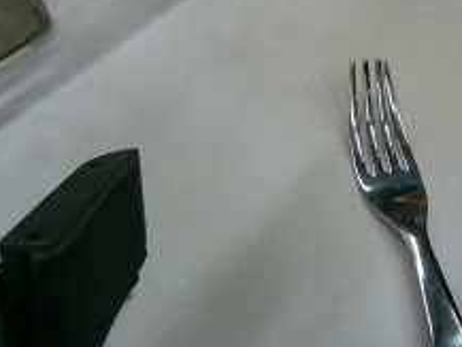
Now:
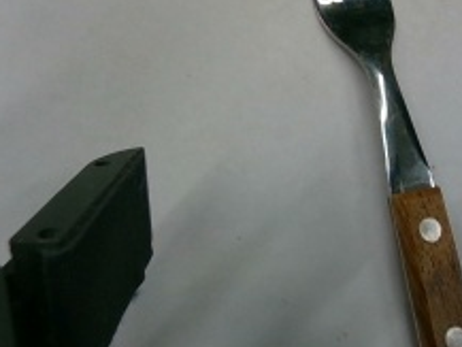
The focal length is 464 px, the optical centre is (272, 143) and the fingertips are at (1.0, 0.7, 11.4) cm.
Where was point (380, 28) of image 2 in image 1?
[415, 205]
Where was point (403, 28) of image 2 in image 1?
[434, 203]
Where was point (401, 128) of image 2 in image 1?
[442, 298]
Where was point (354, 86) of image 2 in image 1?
[396, 255]
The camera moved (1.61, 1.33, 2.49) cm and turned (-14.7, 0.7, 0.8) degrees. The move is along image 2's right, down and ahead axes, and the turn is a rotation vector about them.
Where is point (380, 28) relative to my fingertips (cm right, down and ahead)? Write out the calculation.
Same point in image 1: (415, 205)
Lens distortion: small
With the camera's turn undone = (415, 205) rotated by (14.7, -0.7, -0.8) degrees = (409, 83)
Shift in y = 83 - 28 = 55 px
Pixels from centre = 83 - 143 = -60 px
Depth = (focal length * move down - pixels from centre * move ahead) / shift = (464 * 1.33 - (-60) * 2.49) / 55 = (617.12 - (-149.4)) / 55 = 766.52 / 55 = 13.9 cm
Right of the camera = (x - centre x) * depth / focal length = (380 - 272) * 13.9 / 464 = 3.2 cm
Down from the camera = (y - centre y) * depth / focal length = (28 - 143) * 13.9 / 464 = -3.4 cm
From the fingertips = (right, down, depth) - fingertips = (3.2, -3.4, 13.9) - (1.0, 0.7, 11.4) = (2.2, -4.1, 2.5) cm
Between the fingers? no
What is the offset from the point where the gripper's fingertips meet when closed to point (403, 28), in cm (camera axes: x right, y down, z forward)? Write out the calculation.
Same point in image 1: (434, 203)
Lens distortion: small
With the camera's turn undone = (434, 203) rotated by (14.7, -0.7, -0.8) degrees = (428, 81)
Shift in y = 81 - 28 = 53 px
Pixels from centre = 81 - 143 = -62 px
Depth = (focal length * move down - pixels from centre * move ahead) / shift = (464 * 1.33 - (-62) * 2.49) / 53 = (617.12 - (-154.38)) / 53 = 771.5 / 53 = 14.6 cm
Right of the camera = (x - centre x) * depth / focal length = (403 - 272) * 14.6 / 464 = 4.1 cm
Down from the camera = (y - centre y) * depth / focal length = (28 - 143) * 14.6 / 464 = -3.6 cm
From the fingertips = (right, down, depth) - fingertips = (4.1, -3.6, 14.6) - (1.0, 0.7, 11.4) = (3.1, -4.3, 3.2) cm
Between the fingers? no
